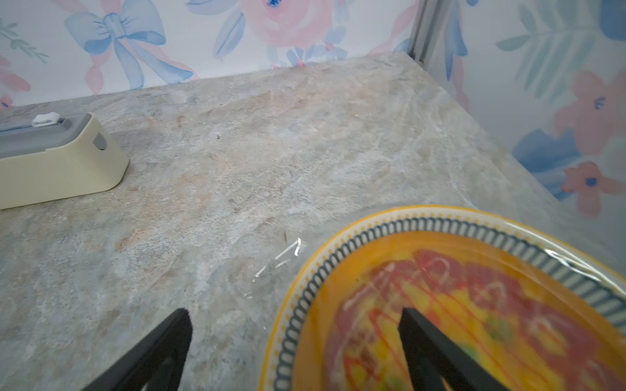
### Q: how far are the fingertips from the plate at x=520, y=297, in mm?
129 millimeters

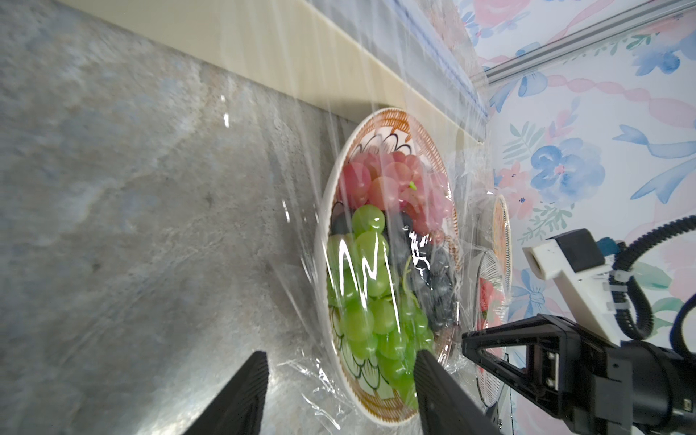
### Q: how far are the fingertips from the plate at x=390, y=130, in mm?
139 millimeters

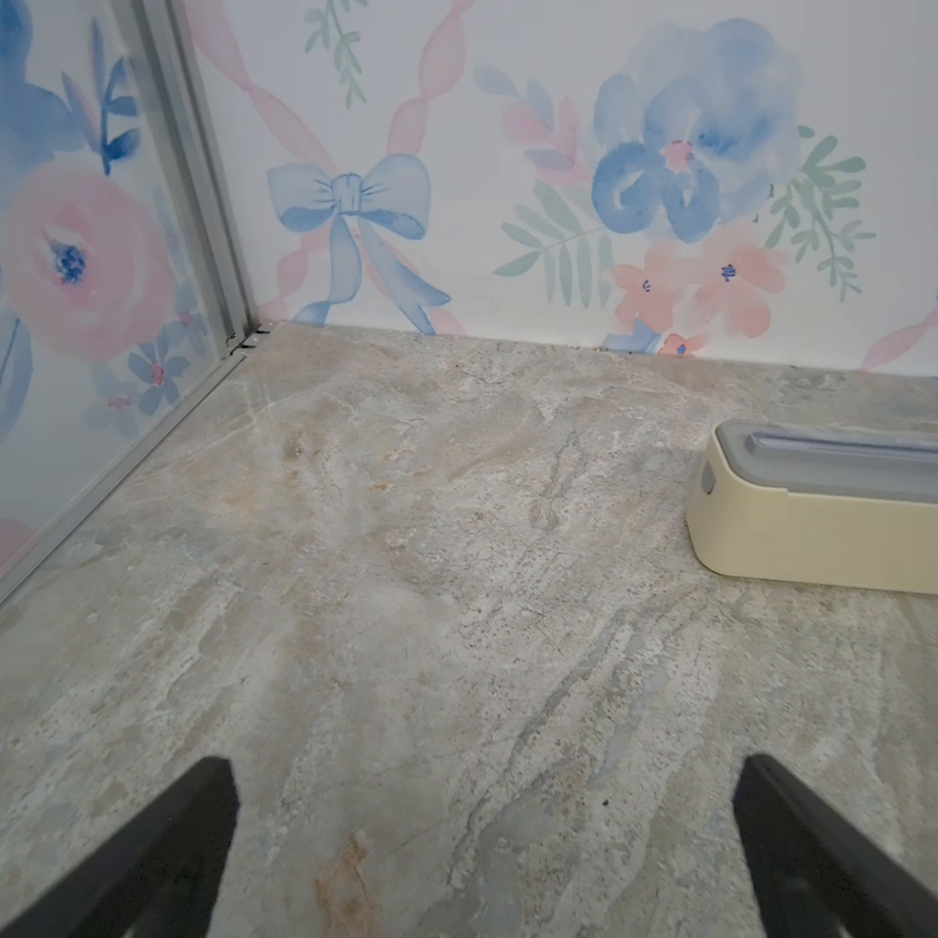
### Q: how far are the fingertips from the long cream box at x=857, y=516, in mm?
226 millimeters

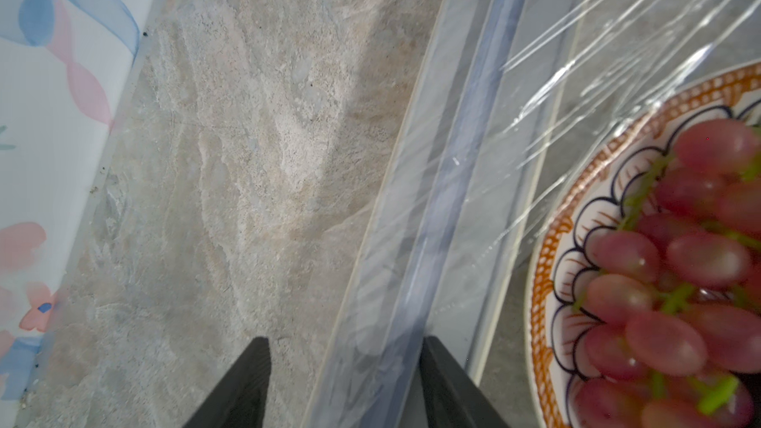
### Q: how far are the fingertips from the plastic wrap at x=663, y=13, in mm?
218 millimeters

